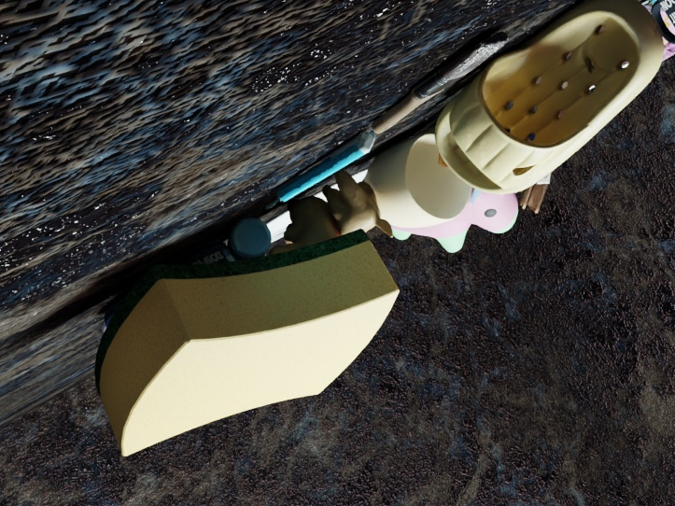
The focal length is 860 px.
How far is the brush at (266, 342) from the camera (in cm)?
79.9
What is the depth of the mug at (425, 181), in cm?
95.7
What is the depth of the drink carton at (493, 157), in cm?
87.2
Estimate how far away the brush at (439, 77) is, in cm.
63.3
